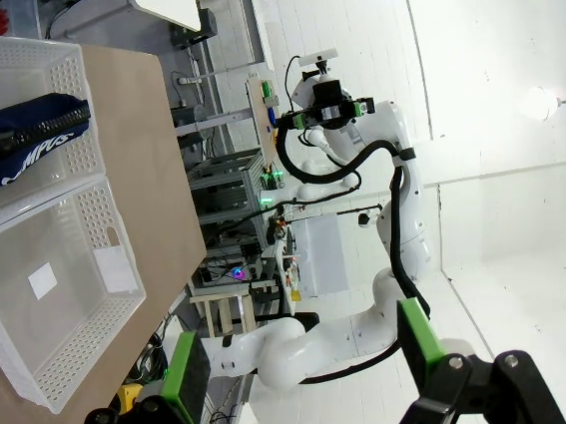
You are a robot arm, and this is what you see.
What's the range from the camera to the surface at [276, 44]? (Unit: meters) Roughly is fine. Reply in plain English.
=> The surface at [276, 44] sits about 3.3 meters away.
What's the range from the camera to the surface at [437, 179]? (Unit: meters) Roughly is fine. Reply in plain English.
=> The surface at [437, 179] sits about 3.4 meters away.
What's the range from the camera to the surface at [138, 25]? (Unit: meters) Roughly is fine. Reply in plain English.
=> The surface at [138, 25] sits about 2.5 meters away.
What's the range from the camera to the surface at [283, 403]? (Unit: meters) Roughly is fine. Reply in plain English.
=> The surface at [283, 403] sits about 2.4 meters away.
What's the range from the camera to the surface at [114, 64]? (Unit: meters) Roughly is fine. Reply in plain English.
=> The surface at [114, 64] sits about 0.7 meters away.
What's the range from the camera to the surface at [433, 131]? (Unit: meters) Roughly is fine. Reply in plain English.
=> The surface at [433, 131] sits about 3.3 meters away.
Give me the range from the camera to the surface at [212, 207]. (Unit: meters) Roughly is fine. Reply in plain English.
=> Maybe 2.4 meters.
